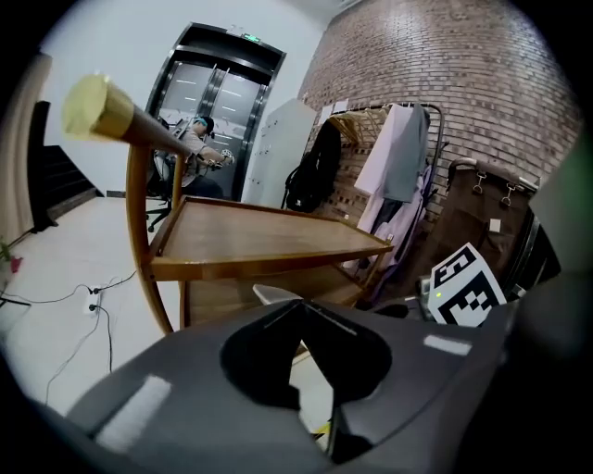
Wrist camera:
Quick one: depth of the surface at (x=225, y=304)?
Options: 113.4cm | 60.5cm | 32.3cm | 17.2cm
32.3cm
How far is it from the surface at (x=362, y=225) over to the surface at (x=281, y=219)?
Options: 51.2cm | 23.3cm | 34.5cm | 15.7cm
51.2cm
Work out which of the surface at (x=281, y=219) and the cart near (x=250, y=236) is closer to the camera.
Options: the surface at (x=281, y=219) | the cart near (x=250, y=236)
the cart near (x=250, y=236)
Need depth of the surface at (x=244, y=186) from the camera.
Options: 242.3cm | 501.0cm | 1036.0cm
242.3cm
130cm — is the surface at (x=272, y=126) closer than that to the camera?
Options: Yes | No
No
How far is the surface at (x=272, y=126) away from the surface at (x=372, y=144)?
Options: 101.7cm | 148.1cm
148.1cm
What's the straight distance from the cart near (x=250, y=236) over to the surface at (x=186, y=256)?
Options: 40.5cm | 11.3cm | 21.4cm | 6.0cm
11.3cm
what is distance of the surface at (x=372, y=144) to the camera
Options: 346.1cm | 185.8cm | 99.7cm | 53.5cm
99.7cm
